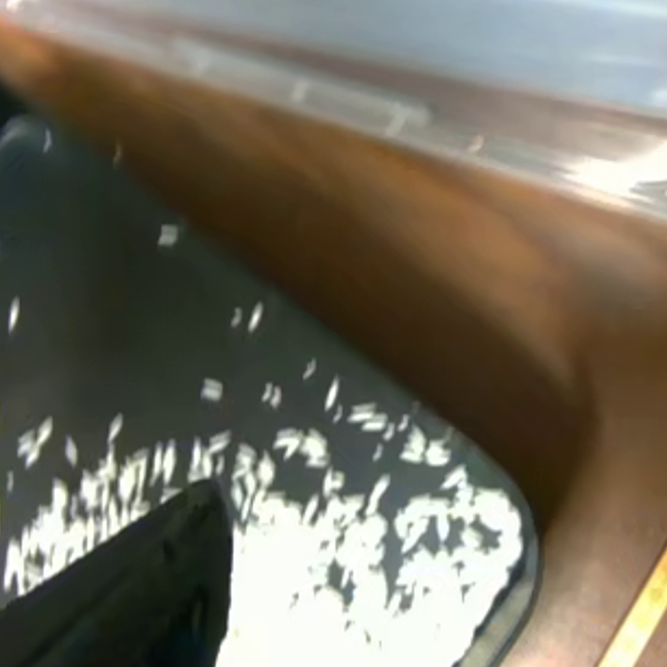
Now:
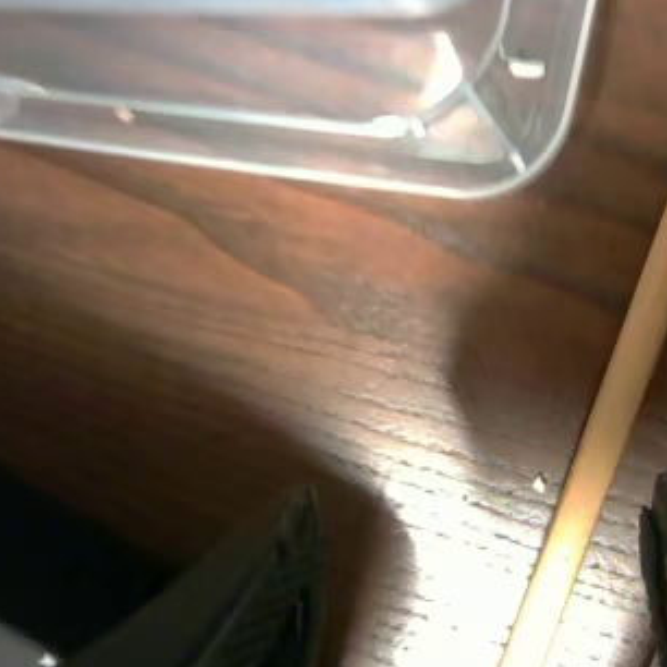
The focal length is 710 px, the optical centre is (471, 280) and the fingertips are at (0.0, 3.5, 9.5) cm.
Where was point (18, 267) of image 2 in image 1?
[371, 227]
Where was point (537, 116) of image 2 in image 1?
out of view
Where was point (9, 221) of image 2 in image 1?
[375, 197]
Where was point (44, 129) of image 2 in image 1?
[419, 143]
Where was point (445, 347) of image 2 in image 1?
[662, 328]
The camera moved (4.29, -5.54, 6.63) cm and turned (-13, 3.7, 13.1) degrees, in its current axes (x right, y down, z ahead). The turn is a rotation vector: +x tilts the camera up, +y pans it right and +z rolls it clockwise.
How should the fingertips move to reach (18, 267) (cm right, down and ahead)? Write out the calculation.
In image 1: (371, 227)
Lens distortion: small
Corrected for the turn = (371, 227) rotated by (13, -3.7, -13.1) degrees = (290, 90)
Disparity in x = 290 − 18 = 272 px
Pixels from centre = 290 − 471 = -181 px
Depth = (focal length × move right − pixels from centre × move ahead) / disparity = (710 × 4.29 − (-181) × 6.63) / 272 = (3045.9 − (-1200.03)) / 272 = 4245.93 / 272 = 15.6 cm
Right of the camera = (x − centre x) × depth / focal length = (18 − 471) × 15.6 / 710 = -10.0 cm
Down from the camera = (y − centre y) × depth / focal length = (267 − 280) × 15.6 / 710 = -0.3 cm
Offset = (right, down, depth) − fingertips = (-10.0, -0.3, 15.6) − (0.0, 3.5, 9.5) = (-10.0, -3.8, 6.1) cm
Between the fingers? no
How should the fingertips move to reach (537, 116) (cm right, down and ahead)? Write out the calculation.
In image 1: out of view, so can't triangulate
Depth by eye ≈ 12.7 cm
Right of the camera = (x − centre x) × depth / focal length = (537 − 471) × 12.7 / 710 = 1.2 cm
Down from the camera = (y − centre y) × depth / focal length = (116 − 280) × 12.7 / 710 = -2.9 cm
Offset = (right, down, depth) − fingertips = (1.2, -2.9, 12.7) − (0.0, 3.5, 9.5) = (1.2, -6.4, 3.2) cm
Between the fingers? no
